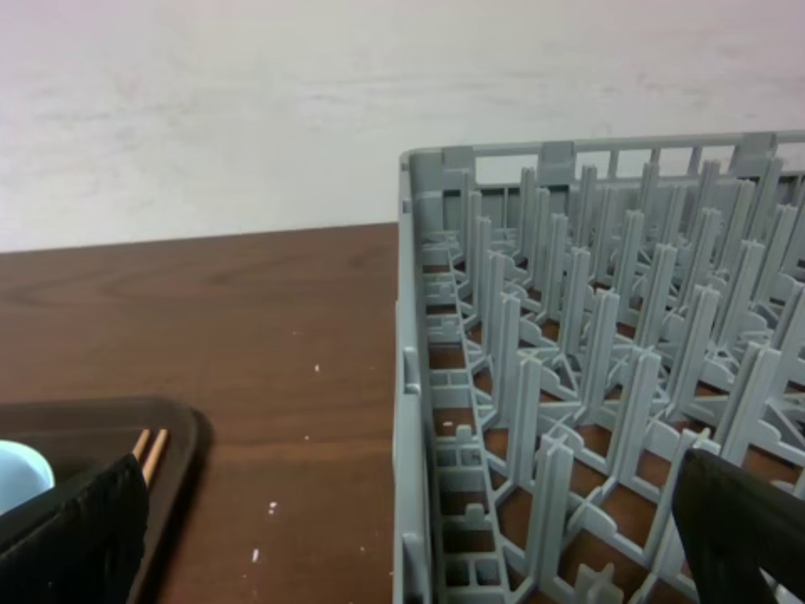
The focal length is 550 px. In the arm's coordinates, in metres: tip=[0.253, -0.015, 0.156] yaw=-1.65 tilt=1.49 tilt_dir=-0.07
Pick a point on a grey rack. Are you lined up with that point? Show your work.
Grey rack: pixel (601, 301)
Spot straight below the gripper: below the picture
Gap right in the picture ≈ 0.104 m
Gap up in the picture ≈ 0.193 m
Picture right, in the arm's axes = (cos(yaw), sin(yaw)) = (cos(-1.65), sin(-1.65)) = (-0.079, -0.997)
Picture up, in the arm's axes = (-sin(yaw), cos(yaw)) = (0.997, -0.079)
Move = gap right × picture right + gap up × picture up = 0.104 × (-0.079, -0.997) + 0.193 × (0.997, -0.079) = (0.184, -0.119) m
Goal = tip + move = (0.253, -0.015) + (0.184, -0.119) = (0.437, -0.134) m
Distance to move = √(0.184² + (-0.119)²) = 0.219 m
Lined up (within 0.02 m)? 0.219 ≥ 0.02, so no
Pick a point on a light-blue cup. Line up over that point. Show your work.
Light-blue cup: pixel (9, 470)
Spot straight below the gripper: below the picture
Gap right in the picture ≈ -0.205 m
Gap up in the picture ≈ 0.126 m
Picture right, in the arm's axes = (cos(yaw), sin(yaw)) = (cos(-1.65), sin(-1.65)) = (-0.079, -0.997)
Picture up, in the arm's axes = (-sin(yaw), cos(yaw)) = (0.997, -0.079)
Move = gap right × picture right + gap up × picture up = -0.205 × (-0.079, -0.997) + 0.126 × (0.997, -0.079) = (0.142, 0.194) m
Goal = tip + move = (0.253, -0.015) + (0.142, 0.194) = (0.395, 0.179) m
Distance to move = √(0.142² + 0.194²) = 0.240 m
Already lined up (within 0.02 m)? 0.240 ≥ 0.02, so no
